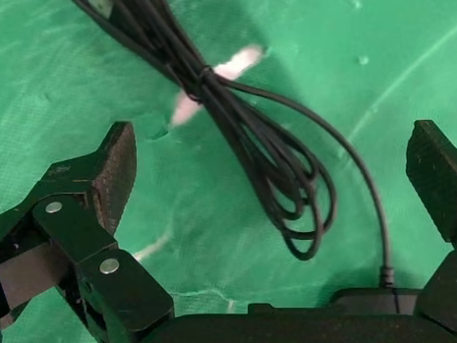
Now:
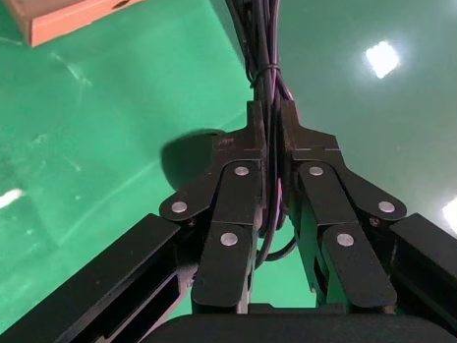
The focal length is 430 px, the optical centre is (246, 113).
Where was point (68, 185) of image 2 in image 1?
[342, 36]
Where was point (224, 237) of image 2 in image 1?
on the gripper
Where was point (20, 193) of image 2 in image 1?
[258, 53]
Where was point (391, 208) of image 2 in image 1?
on the gripper
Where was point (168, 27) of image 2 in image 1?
out of view
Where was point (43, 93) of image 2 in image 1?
out of view
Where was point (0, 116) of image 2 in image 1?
out of view
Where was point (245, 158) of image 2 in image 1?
on the gripper
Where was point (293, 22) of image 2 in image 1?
out of view
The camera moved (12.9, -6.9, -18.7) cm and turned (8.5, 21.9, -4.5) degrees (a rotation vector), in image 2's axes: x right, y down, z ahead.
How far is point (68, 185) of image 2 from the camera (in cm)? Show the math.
In image 1: (342, 36)
Lens distortion: small
Corrected for the turn = (342, 36) rotated by (-8.5, -21.9, 4.5) degrees = (178, 103)
Shift in x = 178 - 68 = 110 px
Pixels from centre = 178 - 246 = -68 px
Depth = (focal length * move right - pixels from centre * move ahead) / shift = (430 * 12.9 - (-68) * (-18.7)) / 110 = (5547 - 1271.6) / 110 = 4275.4 / 110 = 38.9 cm
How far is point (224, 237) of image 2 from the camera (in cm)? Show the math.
In image 1: it moves with the camera, so can't triangulate
Depth ~ 9.0 cm
